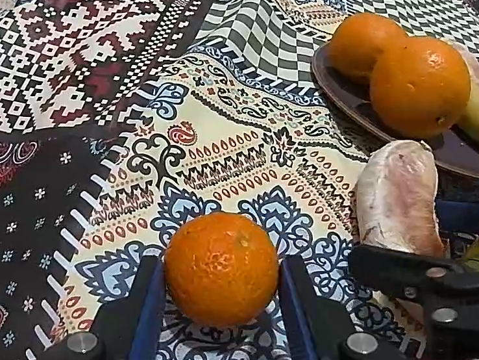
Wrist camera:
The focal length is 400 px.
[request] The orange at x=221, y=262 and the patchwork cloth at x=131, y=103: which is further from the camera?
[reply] patchwork cloth
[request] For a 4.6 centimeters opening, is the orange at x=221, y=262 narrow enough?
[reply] Yes.
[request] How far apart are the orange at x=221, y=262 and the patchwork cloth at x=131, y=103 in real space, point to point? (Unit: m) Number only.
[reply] 0.122
